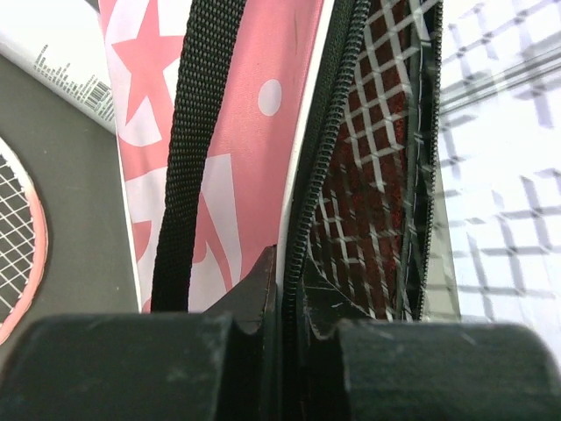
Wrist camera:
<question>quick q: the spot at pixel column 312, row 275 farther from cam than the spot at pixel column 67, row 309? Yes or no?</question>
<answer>no</answer>
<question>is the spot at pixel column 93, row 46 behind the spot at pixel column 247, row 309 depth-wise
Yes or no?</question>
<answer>yes</answer>
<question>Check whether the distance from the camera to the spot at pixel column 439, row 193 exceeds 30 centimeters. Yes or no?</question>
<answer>yes</answer>
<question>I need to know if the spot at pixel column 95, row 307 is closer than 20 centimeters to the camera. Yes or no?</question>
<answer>no</answer>
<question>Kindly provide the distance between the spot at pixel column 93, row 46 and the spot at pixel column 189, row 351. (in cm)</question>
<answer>around 28.6 centimeters</answer>
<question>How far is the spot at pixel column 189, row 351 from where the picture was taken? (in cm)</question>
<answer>around 3.2 centimeters</answer>
